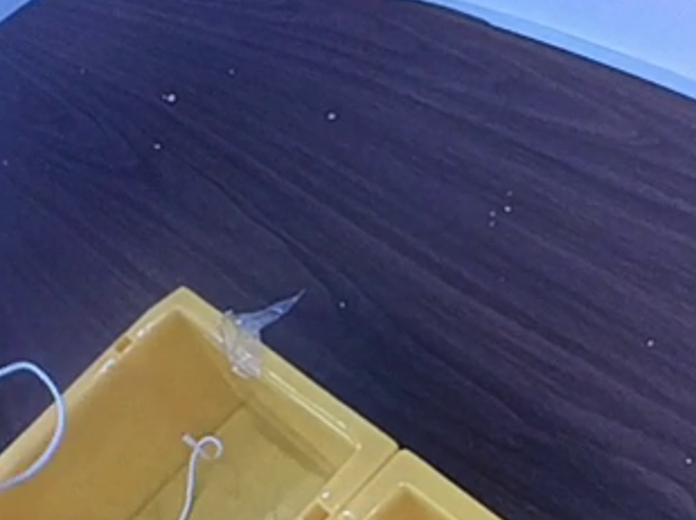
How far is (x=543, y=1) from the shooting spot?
51.1cm

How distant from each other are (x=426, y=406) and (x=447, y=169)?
15.2cm

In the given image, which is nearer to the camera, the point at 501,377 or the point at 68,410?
the point at 68,410

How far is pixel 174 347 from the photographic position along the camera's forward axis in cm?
29.9

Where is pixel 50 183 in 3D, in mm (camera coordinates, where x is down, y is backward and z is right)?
(-58, -520, -212)

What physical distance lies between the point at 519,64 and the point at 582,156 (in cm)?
9.9

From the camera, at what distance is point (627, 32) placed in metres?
0.474

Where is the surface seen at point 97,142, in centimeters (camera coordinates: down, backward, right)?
(-8.8, -53.7, -18.2)

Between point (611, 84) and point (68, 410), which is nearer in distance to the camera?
point (68, 410)

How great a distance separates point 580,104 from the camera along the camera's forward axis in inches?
17.40

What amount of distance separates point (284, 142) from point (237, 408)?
19.5cm

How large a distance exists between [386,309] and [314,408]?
0.126 m

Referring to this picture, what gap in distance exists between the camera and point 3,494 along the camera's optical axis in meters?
0.265

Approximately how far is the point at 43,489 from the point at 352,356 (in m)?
0.154

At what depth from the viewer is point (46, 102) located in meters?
0.602

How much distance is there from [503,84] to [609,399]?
23.4 centimetres

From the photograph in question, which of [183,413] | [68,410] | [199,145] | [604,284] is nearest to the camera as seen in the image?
[68,410]

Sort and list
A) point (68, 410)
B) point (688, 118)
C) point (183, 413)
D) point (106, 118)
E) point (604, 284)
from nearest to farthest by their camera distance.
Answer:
point (68, 410)
point (183, 413)
point (604, 284)
point (688, 118)
point (106, 118)

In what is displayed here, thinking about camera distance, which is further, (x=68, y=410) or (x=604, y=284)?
(x=604, y=284)

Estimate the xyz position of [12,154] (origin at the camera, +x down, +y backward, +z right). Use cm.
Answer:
(-8.9, -56.4, -26.4)

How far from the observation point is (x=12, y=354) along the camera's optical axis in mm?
418

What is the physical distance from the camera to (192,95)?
0.544 meters

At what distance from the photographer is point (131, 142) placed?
1.720 feet
